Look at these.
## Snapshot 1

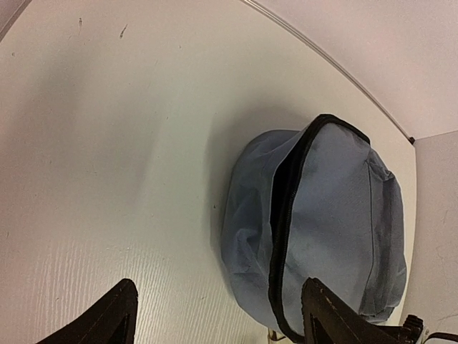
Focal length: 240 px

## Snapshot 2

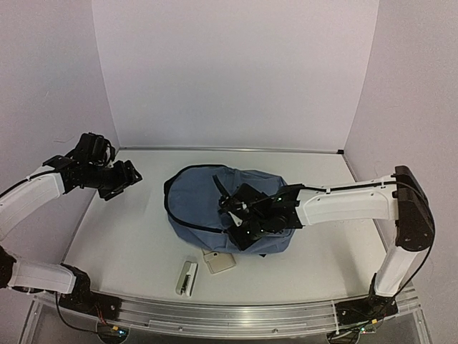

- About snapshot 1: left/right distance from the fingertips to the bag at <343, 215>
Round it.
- Just about 14 cm to the right.
